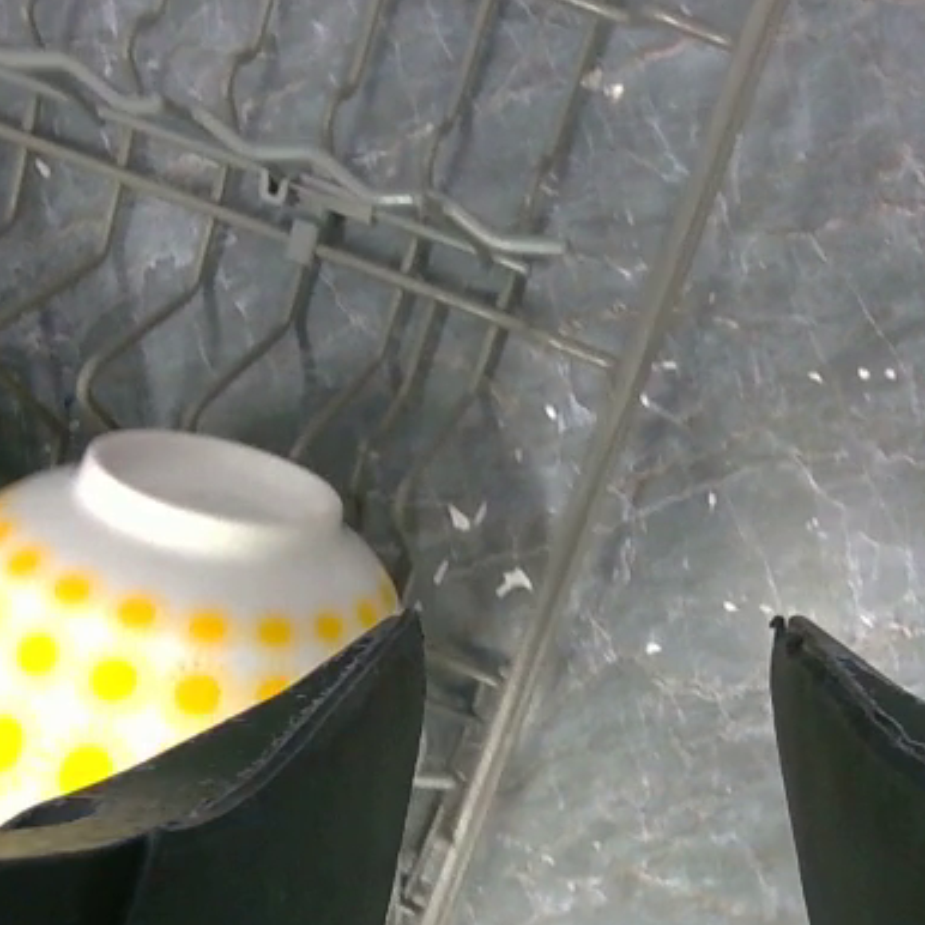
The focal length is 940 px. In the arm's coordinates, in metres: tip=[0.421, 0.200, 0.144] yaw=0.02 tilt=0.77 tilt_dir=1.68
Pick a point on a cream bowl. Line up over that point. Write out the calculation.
Cream bowl: at (152, 588)
Spot straight below the gripper: (633, 546)
Offset right in the picture ≈ -0.085 m
Offset up in the picture ≈ 0.005 m (measured in the arm's xy plane; from this camera angle, the point appears below the landing spot)
Picture right, in the arm's axes = (cos(yaw), sin(yaw)) = (cos(0.02), sin(0.02)) = (1.000, 0.020)
Picture up, in the arm's axes = (-sin(yaw), cos(yaw)) = (-0.020, 1.000)
Move = offset right · picture right + offset up · picture up = -0.085 · (1.000, 0.020) + 0.005 · (-0.020, 1.000) = (-0.085, 0.003) m
Target = tip + move = (0.421, 0.200) + (-0.085, 0.003) = (0.336, 0.203) m
Length of the move = √((-0.085)² + 0.003²) = 0.085 m
Already lined up (within 0.02 m)? 0.085 ≥ 0.02, so no
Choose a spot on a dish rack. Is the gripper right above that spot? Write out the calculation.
Dish rack: at (171, 195)
Spot straight below the gripper: (633, 546)
Offset right in the picture ≈ -0.128 m
Offset up in the picture ≈ 0.100 m
Picture right, in the arm's axes = (cos(yaw), sin(yaw)) = (cos(0.02), sin(0.02)) = (1.000, 0.020)
Picture up, in the arm's axes = (-sin(yaw), cos(yaw)) = (-0.020, 1.000)
Move = offset right · picture right + offset up · picture up = -0.128 · (1.000, 0.020) + 0.100 · (-0.020, 1.000) = (-0.130, 0.097) m
Target = tip + move = (0.421, 0.200) + (-0.130, 0.097) = (0.291, 0.297) m
Length of the move = √((-0.130)² + 0.097²) = 0.162 m
Lined up (within 0.02 m)? 0.162 ≥ 0.02, so no
